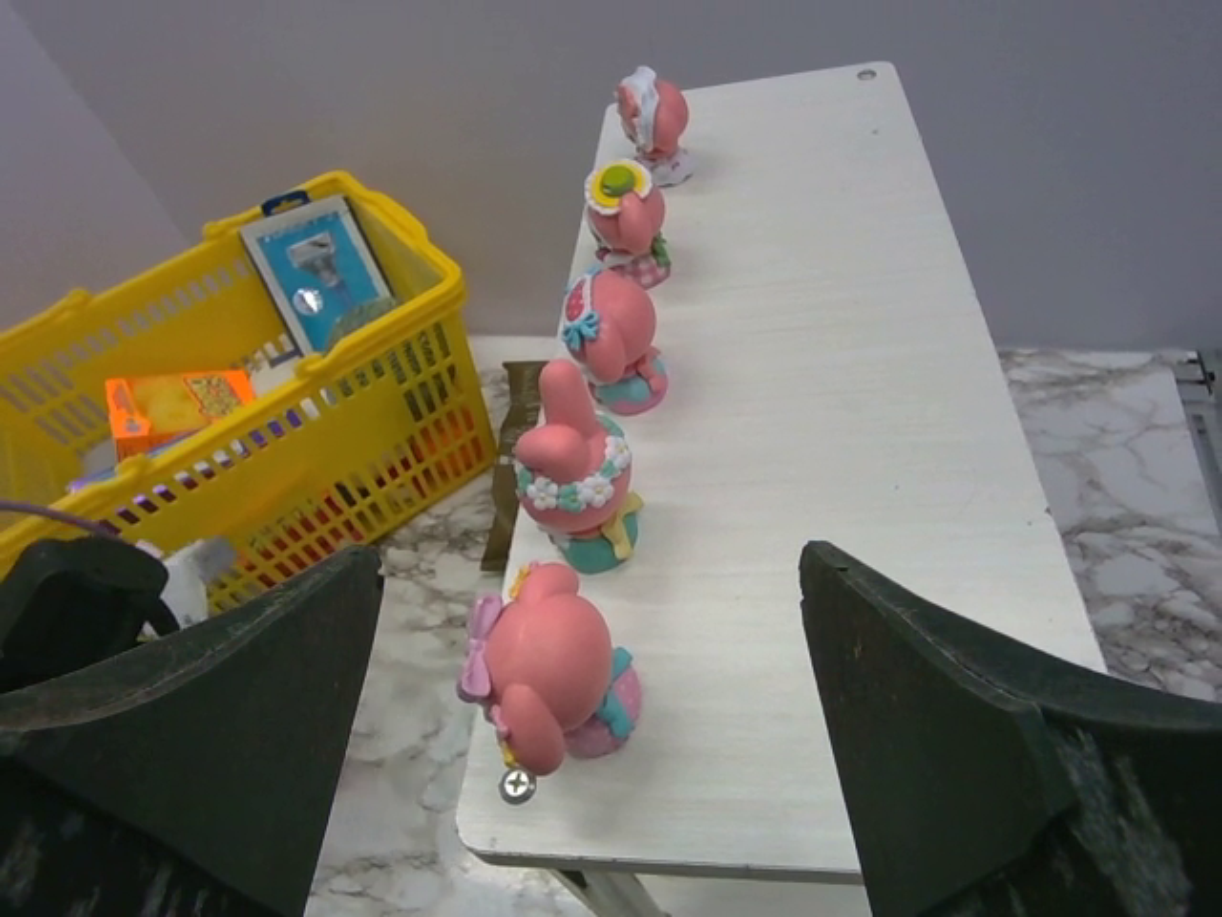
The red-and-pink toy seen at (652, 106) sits 41.3cm from the camera.
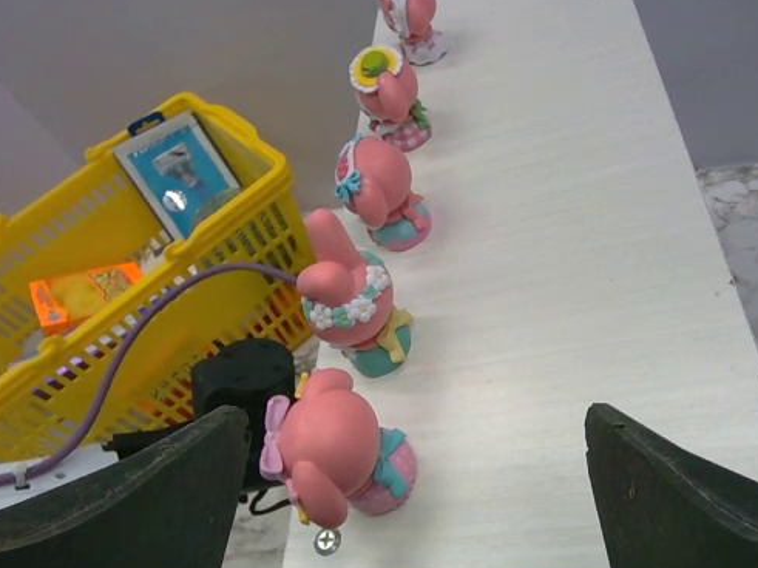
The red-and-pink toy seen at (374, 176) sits 30.1cm from the camera.
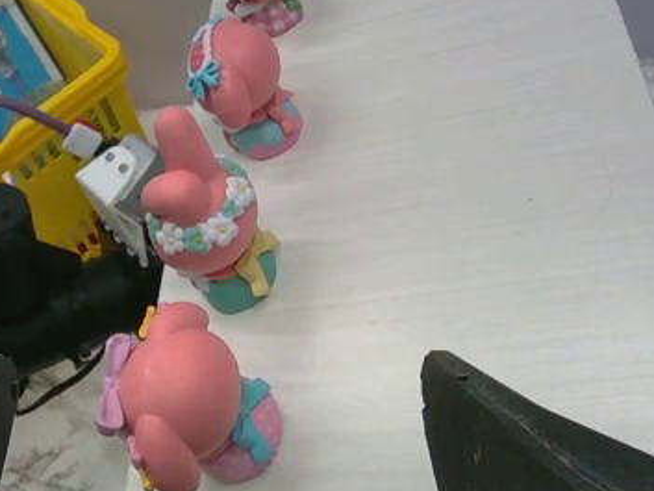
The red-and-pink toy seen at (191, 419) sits 20.7cm from the camera.
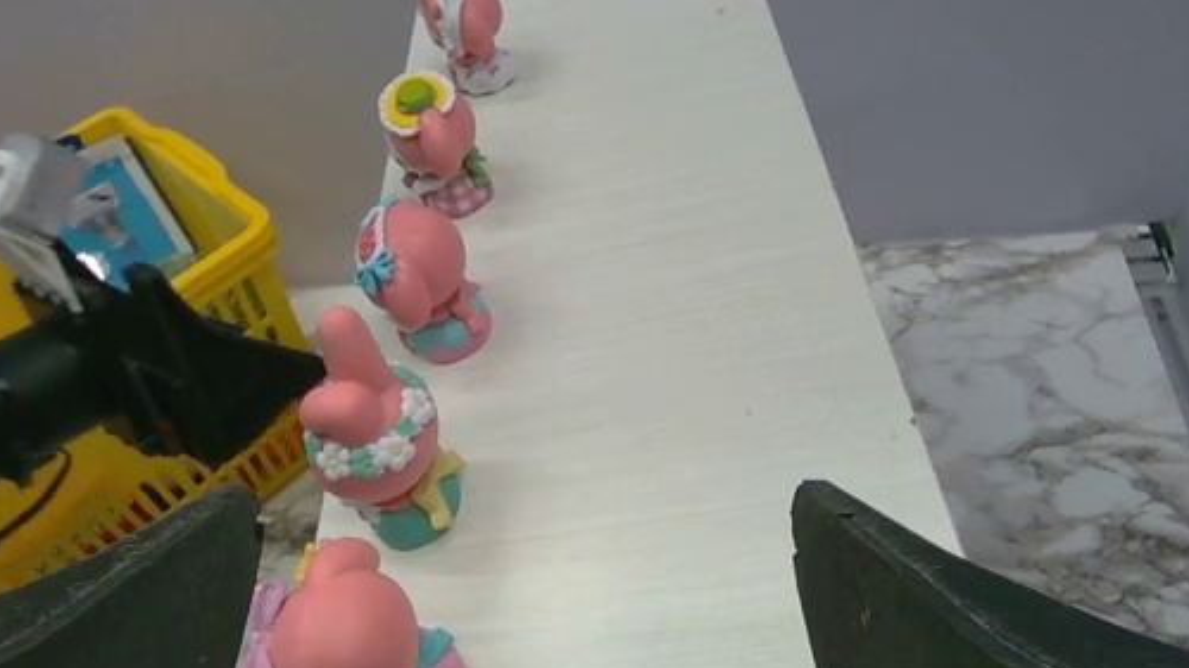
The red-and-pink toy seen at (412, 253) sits 32.4cm from the camera.
